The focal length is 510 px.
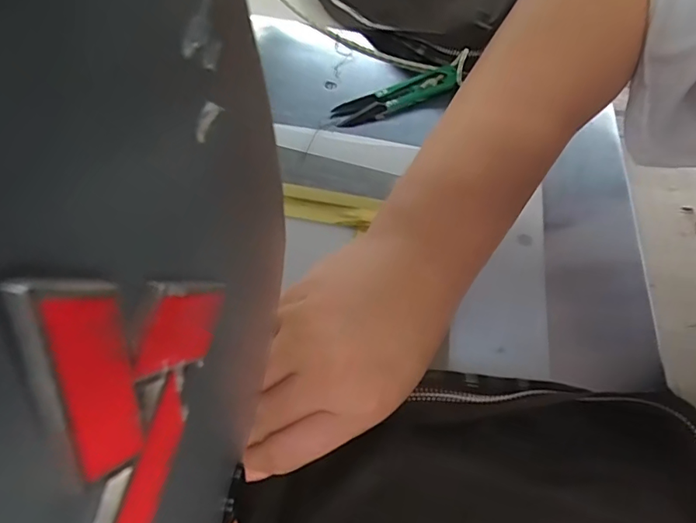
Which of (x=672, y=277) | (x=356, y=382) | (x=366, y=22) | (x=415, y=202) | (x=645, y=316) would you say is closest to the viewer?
(x=356, y=382)

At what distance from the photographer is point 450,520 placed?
0.239 m

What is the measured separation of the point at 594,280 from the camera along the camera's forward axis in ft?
1.339

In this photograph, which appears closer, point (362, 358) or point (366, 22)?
point (362, 358)

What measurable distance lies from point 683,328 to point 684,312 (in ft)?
0.040

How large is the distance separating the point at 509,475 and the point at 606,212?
0.833 ft

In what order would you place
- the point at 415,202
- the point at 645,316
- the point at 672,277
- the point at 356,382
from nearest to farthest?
the point at 356,382 < the point at 415,202 < the point at 672,277 < the point at 645,316

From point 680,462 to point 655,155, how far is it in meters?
0.177

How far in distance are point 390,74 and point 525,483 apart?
1.010ft

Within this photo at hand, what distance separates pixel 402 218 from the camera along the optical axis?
0.247 metres

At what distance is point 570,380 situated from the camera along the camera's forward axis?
425 millimetres

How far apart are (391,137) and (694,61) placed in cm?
18.5

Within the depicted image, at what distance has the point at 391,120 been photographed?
1.239ft

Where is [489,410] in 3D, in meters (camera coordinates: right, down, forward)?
(0.071, 0.075, 0.259)

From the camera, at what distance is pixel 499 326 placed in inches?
11.58

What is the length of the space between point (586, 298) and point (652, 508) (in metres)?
0.200

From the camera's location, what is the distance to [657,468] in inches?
9.79

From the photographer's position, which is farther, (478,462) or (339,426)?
(478,462)

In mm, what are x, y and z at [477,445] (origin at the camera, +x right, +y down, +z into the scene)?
(64, 90, 254)

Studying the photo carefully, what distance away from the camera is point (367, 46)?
42.2 cm

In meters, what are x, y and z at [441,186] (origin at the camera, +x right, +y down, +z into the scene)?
(0.045, -0.036, 0.244)

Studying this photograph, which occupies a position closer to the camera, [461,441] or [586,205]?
[461,441]

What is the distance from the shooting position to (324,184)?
342mm
